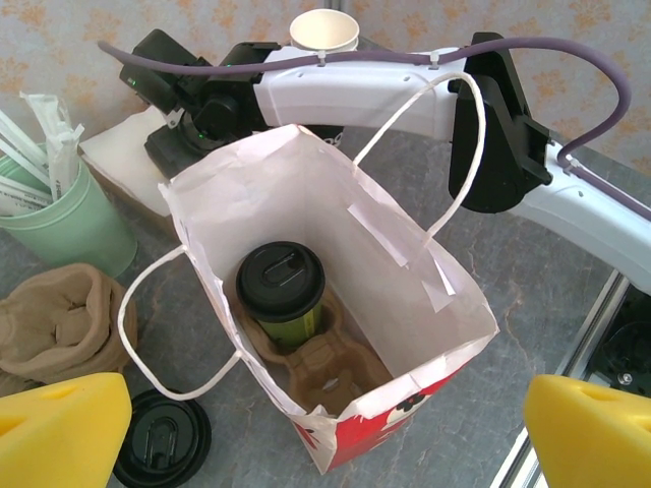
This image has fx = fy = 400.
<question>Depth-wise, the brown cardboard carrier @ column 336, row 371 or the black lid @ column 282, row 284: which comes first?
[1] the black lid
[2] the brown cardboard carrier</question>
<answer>1</answer>
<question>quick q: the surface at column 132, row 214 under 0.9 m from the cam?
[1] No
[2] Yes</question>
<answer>2</answer>
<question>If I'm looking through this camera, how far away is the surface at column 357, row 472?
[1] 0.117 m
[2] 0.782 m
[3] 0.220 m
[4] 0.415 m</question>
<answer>4</answer>
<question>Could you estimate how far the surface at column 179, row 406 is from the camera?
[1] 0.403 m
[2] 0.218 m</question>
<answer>1</answer>
